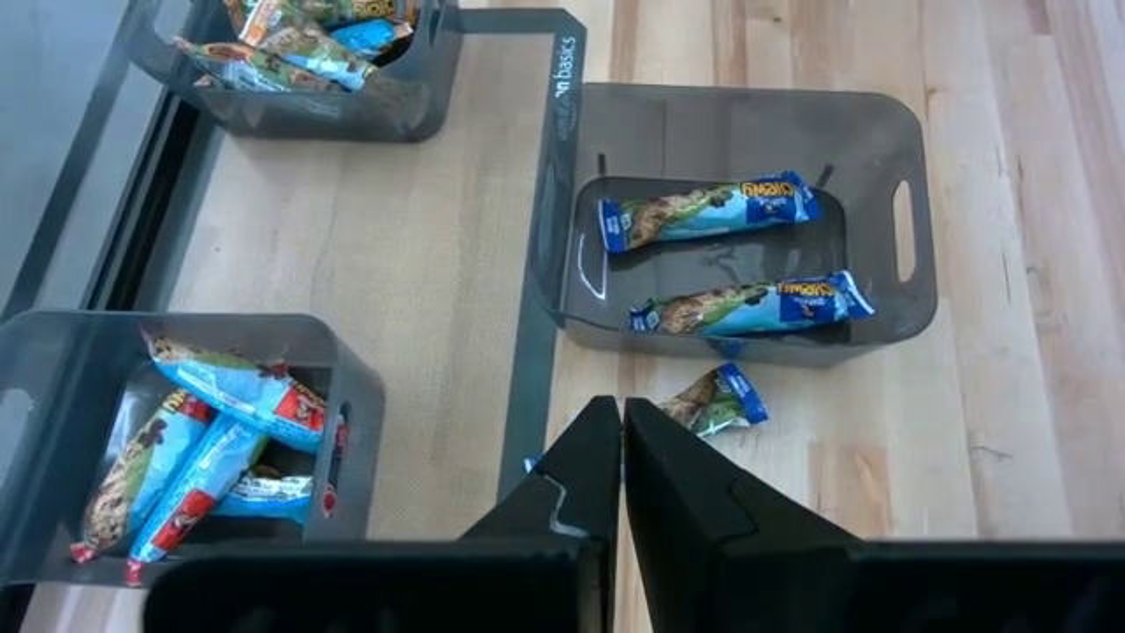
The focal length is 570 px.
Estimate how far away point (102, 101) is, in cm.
43.4
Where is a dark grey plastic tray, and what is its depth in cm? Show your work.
Position in the image: (670, 139)
Endpoints: (540, 219), (930, 232)
Apparent size = √((930 − 540)² + (232 − 219)²) = 390 px
Actual size ≈ 21.9 cm
Distance = focal length × actual size ÷ apparent size = 570 × 21.9 ÷ 390 = 32.0 cm
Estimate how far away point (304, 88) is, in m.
0.385
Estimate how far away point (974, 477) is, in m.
0.310
